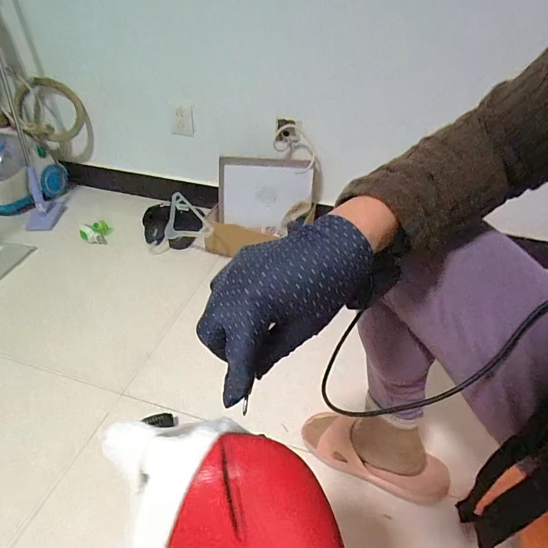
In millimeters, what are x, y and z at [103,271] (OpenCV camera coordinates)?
(-559, -9, 1199)

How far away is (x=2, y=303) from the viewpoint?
3.330ft

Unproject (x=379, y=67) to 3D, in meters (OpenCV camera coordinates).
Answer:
(0.253, -0.494, 0.873)

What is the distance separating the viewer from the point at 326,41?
3.256ft

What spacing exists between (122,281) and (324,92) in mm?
906

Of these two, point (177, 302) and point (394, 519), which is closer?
point (394, 519)

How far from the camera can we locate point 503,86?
0.313 m

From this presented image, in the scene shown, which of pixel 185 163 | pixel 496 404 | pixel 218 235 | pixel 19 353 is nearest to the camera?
pixel 496 404

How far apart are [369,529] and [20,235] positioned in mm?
1416

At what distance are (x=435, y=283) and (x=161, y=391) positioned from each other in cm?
65.9

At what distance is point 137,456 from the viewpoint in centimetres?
19.3

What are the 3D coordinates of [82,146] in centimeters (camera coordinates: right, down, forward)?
(-78.8, -52.4, 150.0)

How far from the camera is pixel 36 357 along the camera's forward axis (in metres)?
0.944

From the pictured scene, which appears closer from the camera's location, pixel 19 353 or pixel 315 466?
pixel 315 466

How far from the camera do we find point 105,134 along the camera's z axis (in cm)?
150.2

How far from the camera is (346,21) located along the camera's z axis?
677mm

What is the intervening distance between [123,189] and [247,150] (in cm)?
55.2

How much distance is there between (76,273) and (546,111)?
1.235 meters

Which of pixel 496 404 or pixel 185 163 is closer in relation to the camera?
pixel 496 404

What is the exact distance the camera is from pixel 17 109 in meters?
1.345

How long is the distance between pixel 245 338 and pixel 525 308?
0.938 ft

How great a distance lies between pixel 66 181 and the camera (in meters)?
1.465

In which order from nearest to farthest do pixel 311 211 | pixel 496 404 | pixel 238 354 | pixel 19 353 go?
pixel 238 354, pixel 496 404, pixel 19 353, pixel 311 211
